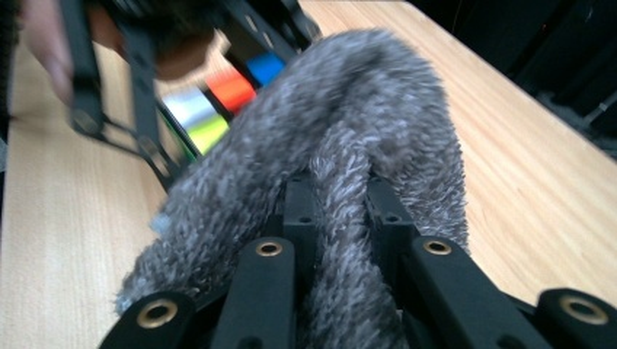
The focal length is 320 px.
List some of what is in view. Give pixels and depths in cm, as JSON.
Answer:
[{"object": "cube", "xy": [217, 102], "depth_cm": 12.5}]

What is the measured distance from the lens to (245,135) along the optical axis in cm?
8.6

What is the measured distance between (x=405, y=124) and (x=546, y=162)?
359 millimetres

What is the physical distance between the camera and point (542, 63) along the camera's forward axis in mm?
1225

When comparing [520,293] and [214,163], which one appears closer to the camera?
[214,163]

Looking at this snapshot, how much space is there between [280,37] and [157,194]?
157 millimetres

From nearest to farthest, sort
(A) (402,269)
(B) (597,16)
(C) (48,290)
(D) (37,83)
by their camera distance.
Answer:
(A) (402,269) < (C) (48,290) < (D) (37,83) < (B) (597,16)

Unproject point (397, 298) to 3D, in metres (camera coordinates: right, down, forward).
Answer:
(0.022, 0.030, 0.077)

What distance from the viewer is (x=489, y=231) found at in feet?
0.905

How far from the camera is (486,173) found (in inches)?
12.80

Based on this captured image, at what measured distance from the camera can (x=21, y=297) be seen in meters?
0.176

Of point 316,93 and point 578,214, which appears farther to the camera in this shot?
point 578,214

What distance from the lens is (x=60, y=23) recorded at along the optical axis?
11.3 centimetres

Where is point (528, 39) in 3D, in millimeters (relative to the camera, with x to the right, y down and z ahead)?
(820, -501, 1158)

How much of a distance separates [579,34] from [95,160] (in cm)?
157.6

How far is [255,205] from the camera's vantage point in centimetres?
8.8

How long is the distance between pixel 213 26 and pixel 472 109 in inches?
14.15

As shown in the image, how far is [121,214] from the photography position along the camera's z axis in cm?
21.8
